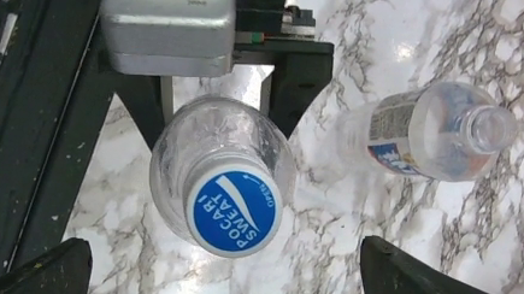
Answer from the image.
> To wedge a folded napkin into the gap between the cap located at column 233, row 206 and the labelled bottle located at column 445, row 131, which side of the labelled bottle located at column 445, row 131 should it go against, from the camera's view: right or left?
left
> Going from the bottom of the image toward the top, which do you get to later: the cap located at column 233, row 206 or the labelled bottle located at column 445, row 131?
the labelled bottle
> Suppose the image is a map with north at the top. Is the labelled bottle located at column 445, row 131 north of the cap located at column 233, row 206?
yes
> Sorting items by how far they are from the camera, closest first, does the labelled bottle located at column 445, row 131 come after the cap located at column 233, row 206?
yes
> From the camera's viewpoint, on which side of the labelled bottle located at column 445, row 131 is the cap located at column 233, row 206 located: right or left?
left
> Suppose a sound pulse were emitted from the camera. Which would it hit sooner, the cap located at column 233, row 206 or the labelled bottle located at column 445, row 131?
the cap
